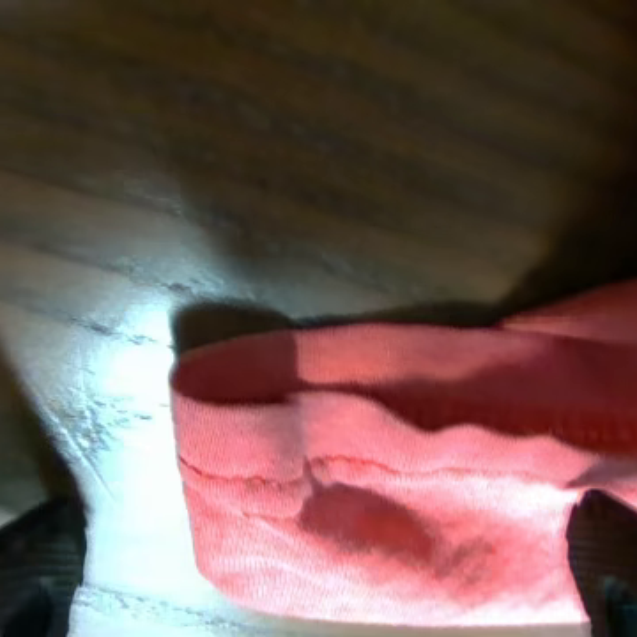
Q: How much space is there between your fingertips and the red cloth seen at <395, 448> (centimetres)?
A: 1.9cm
